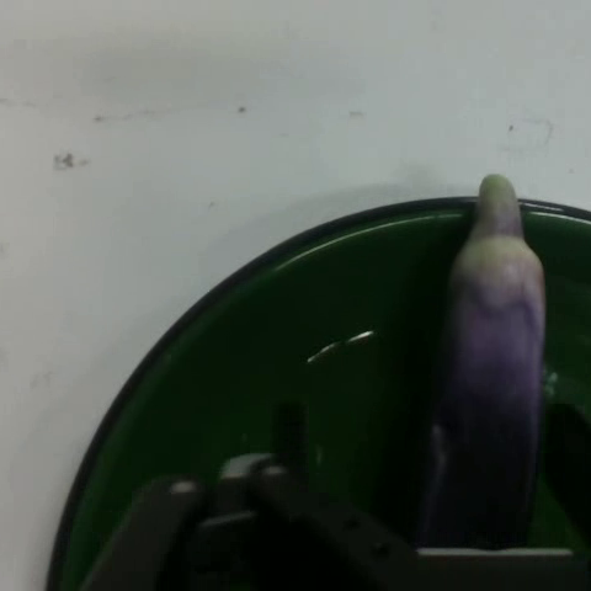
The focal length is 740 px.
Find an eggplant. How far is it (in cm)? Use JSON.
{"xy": [491, 369], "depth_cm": 18.2}
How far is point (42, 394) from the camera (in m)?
0.221
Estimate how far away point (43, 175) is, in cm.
24.2
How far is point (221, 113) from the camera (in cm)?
24.9
